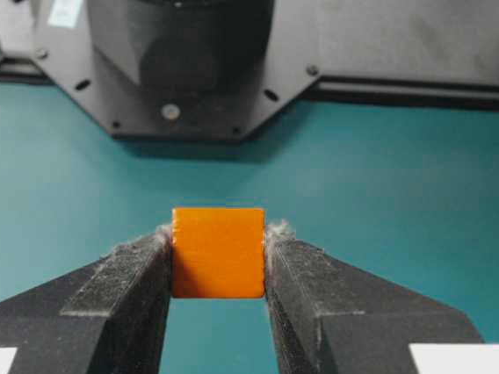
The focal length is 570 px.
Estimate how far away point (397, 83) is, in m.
0.385
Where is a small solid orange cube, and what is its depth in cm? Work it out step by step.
Position in the image: (217, 252)
Opposite edges: (217, 208), (217, 298)
Size in pixels = 298 - 208 = 90 px
True size: about 2.5 cm
Depth = focal length * true size / size in pixels = 570 * 2.5 / 90 = 15.8 cm
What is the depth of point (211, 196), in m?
0.348
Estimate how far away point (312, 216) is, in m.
0.348
